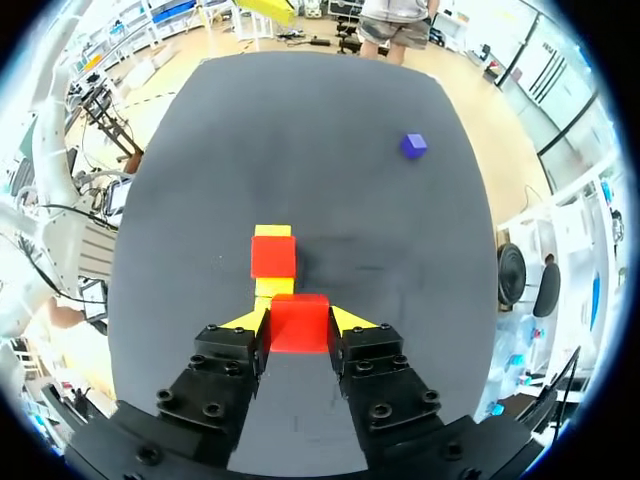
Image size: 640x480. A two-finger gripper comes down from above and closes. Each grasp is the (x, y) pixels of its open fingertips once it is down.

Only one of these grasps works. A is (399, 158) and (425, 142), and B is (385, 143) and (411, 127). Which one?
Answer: A

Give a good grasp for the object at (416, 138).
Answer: [[393, 150], [429, 149]]

